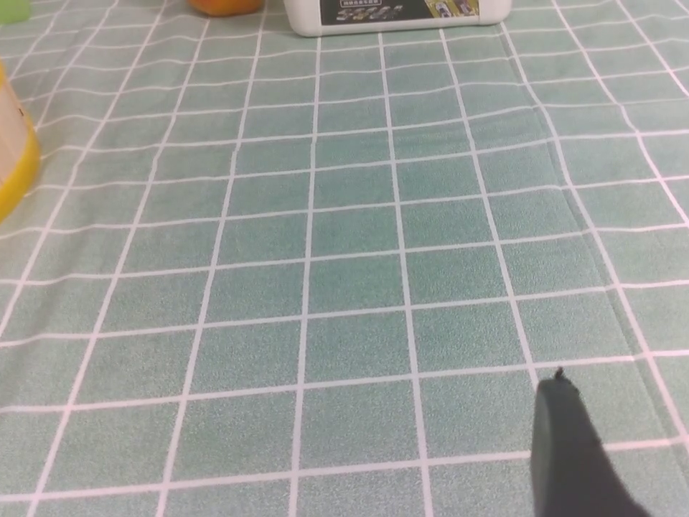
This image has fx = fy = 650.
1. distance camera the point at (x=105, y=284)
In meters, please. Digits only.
0.337
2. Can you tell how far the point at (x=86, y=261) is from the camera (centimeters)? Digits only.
35.4
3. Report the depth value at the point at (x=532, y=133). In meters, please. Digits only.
0.380
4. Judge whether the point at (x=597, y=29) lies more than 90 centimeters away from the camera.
nope
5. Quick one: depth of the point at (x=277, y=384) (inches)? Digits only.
10.6
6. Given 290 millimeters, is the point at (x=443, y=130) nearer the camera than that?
nope
